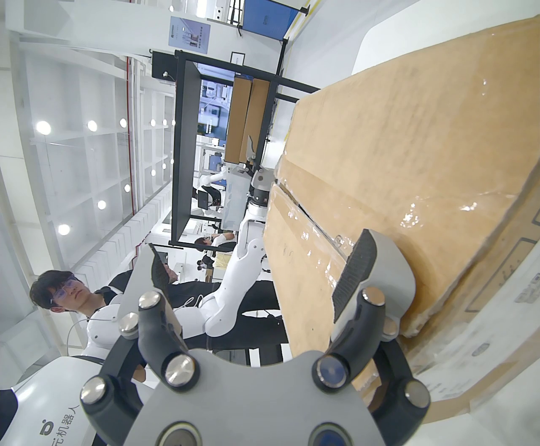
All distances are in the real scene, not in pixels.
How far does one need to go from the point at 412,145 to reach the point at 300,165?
0.155 m

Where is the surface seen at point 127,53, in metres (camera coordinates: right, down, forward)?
(-2.141, -2.535, 2.919)

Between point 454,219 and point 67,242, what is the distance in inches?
196.97

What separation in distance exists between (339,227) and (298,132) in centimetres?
17.0

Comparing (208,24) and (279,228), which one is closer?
(279,228)

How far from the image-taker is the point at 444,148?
3.27 inches

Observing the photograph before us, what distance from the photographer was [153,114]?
521.7 cm

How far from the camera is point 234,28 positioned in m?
2.846

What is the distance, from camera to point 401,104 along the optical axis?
0.106 metres

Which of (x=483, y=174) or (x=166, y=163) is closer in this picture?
(x=483, y=174)

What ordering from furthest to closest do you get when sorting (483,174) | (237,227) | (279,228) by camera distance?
(237,227) → (279,228) → (483,174)

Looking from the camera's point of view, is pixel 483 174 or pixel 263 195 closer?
pixel 483 174

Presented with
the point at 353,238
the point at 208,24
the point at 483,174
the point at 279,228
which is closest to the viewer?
the point at 483,174

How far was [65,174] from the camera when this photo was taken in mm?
3383

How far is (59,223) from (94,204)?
2.796ft

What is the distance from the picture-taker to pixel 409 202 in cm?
9.0

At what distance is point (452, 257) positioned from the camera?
0.248ft

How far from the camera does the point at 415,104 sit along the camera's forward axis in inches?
3.90

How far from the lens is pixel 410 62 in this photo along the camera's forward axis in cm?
10.5

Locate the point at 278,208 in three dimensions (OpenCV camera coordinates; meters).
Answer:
(0.016, -0.015, 0.302)

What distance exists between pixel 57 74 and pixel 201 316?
4.792 m

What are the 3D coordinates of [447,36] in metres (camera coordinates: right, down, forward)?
(0.238, -0.242, 0.241)

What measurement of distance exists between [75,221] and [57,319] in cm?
175.6
